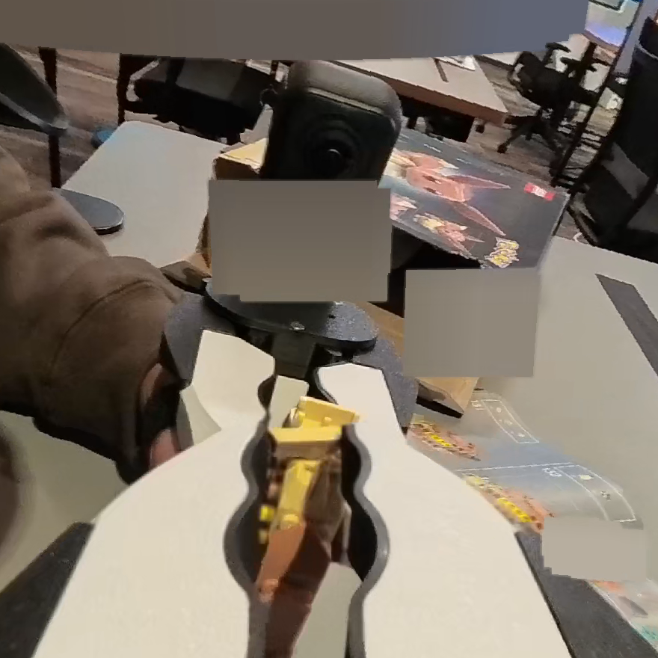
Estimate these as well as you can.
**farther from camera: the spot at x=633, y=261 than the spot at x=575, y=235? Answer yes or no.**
no

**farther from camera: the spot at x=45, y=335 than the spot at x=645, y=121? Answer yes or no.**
no

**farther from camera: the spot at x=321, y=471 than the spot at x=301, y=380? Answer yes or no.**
no

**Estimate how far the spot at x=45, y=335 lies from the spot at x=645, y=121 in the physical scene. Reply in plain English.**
The actual distance between the spot at x=645, y=121 and the spot at x=45, y=335 is close to 242.9 cm.

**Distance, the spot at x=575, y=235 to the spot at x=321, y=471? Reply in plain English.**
A string stretched from the spot at x=575, y=235 to the spot at x=321, y=471 would measure 359.8 cm.

